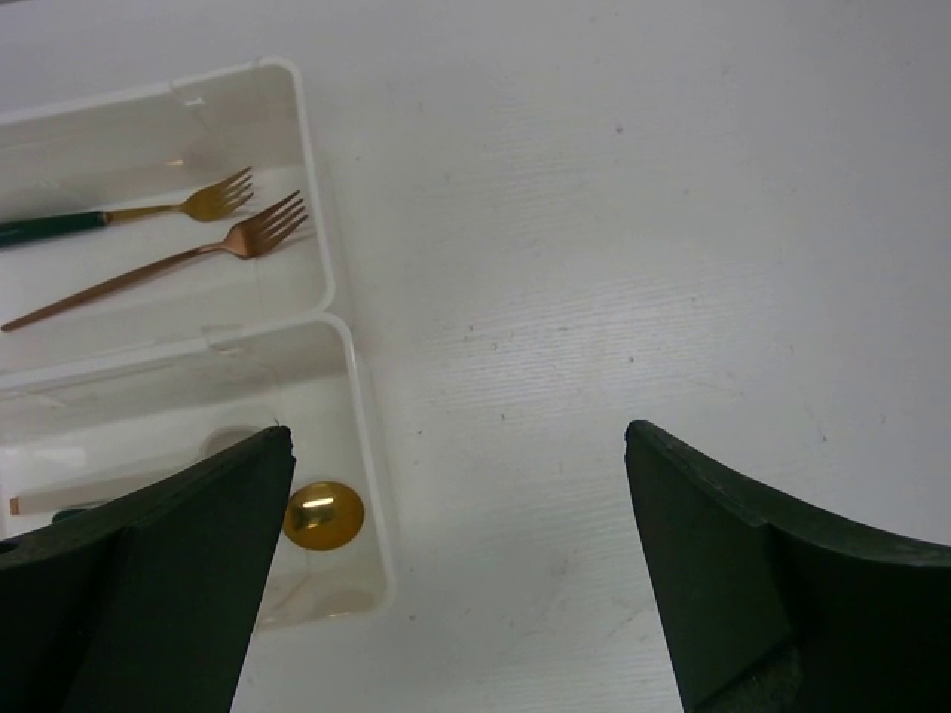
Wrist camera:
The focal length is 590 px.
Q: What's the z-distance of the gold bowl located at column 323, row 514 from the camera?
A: 350 millimeters
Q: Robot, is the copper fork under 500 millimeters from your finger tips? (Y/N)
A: Y
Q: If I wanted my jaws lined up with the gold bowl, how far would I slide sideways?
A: left 87 millimeters
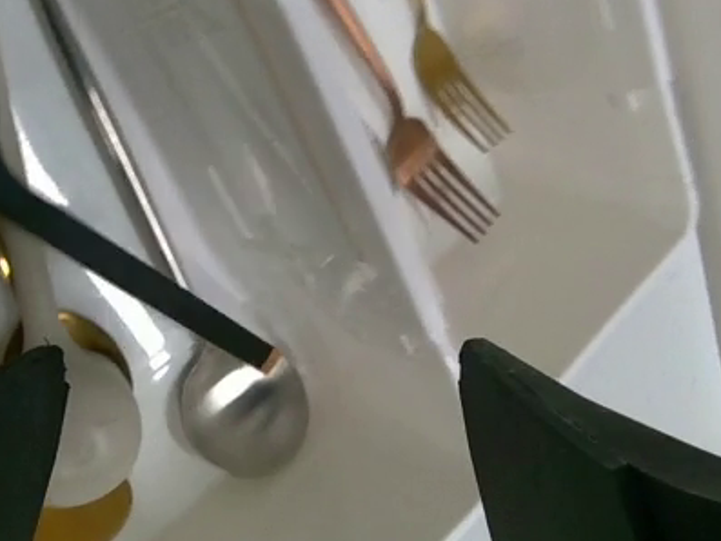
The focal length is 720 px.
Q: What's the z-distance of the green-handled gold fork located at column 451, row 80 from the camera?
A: 316 millimeters
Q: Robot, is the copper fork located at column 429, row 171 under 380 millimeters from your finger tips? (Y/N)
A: Y
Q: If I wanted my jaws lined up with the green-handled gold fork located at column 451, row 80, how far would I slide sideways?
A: right 79 millimeters
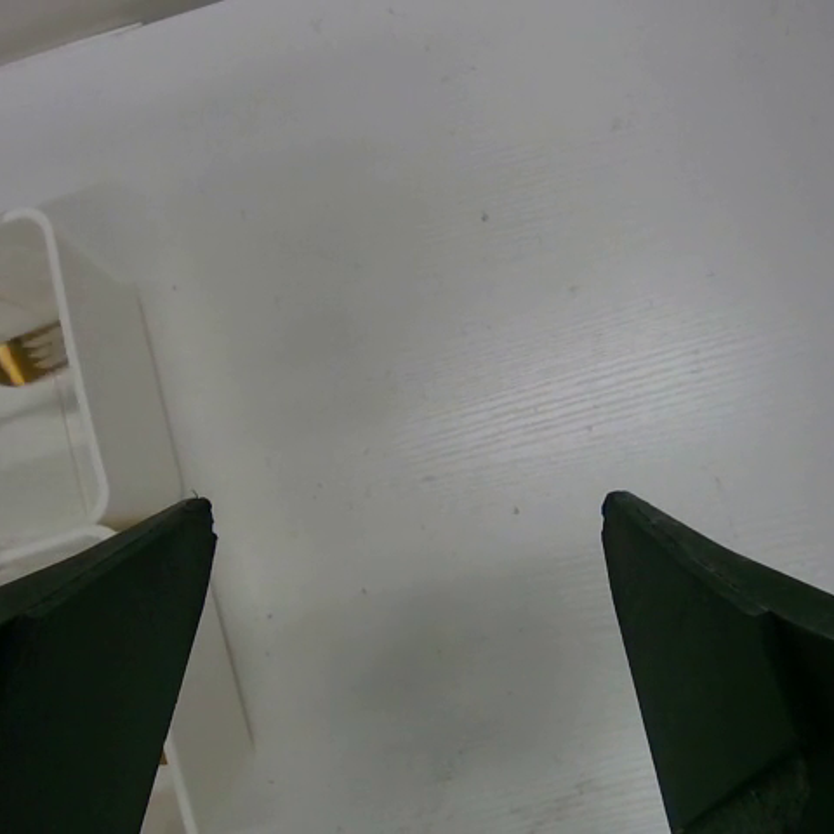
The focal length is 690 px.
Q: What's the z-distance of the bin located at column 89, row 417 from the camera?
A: 277 millimeters
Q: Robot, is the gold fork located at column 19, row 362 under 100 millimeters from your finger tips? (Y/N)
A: N
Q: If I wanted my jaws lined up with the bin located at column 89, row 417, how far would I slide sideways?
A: left 133 millimeters
